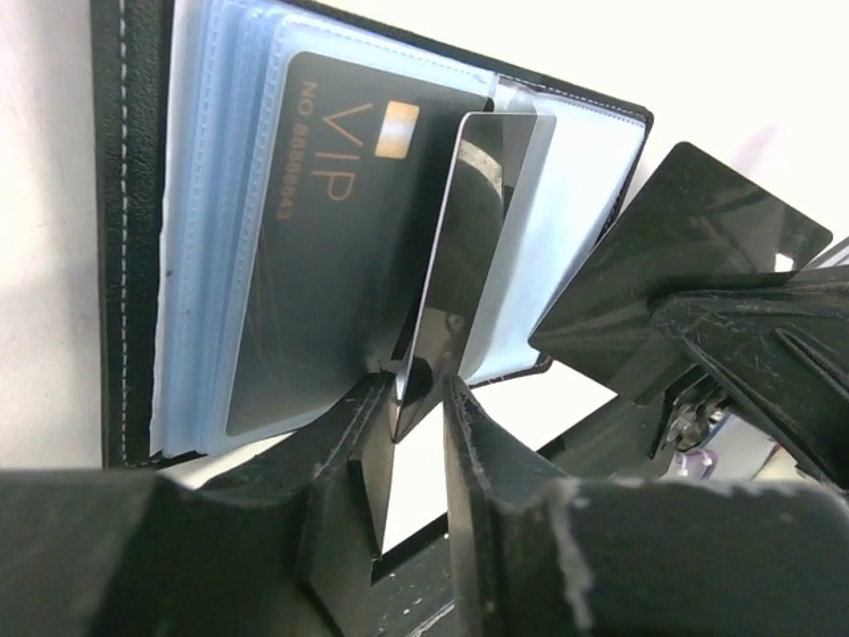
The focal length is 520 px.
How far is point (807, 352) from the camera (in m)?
0.163
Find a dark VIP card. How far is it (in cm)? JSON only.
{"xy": [366, 136], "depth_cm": 11.0}
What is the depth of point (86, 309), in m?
0.099
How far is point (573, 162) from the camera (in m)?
0.155
